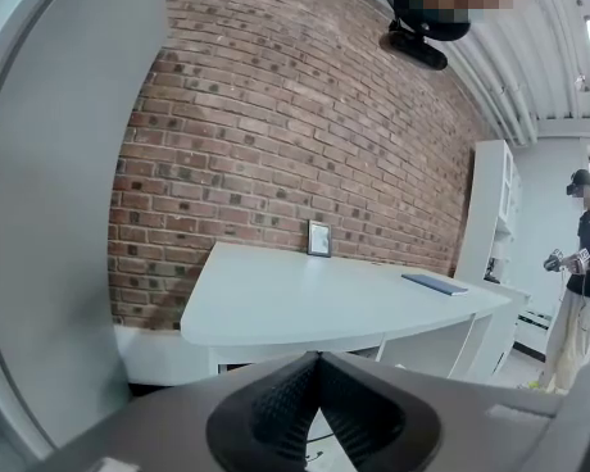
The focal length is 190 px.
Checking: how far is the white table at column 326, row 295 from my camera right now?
34 centimeters
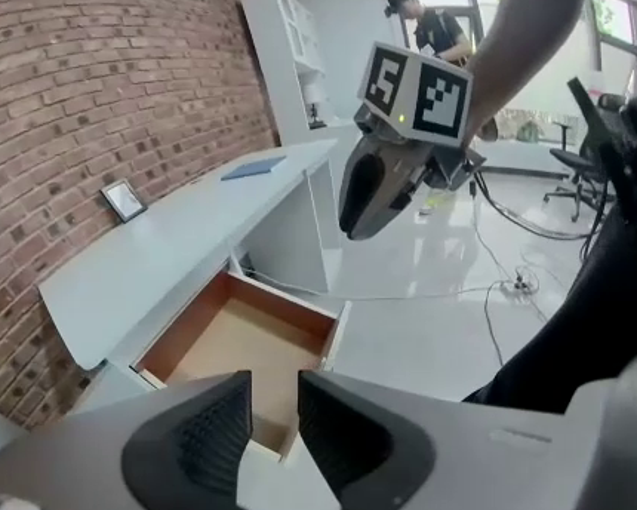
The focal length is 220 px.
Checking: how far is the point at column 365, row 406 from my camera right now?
7 centimeters
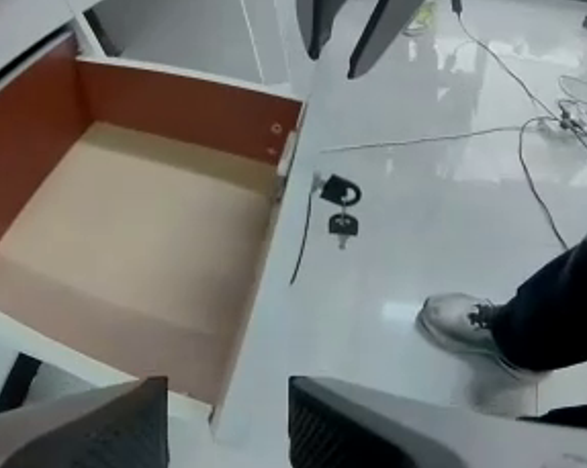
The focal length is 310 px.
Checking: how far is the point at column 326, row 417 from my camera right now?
8 centimeters
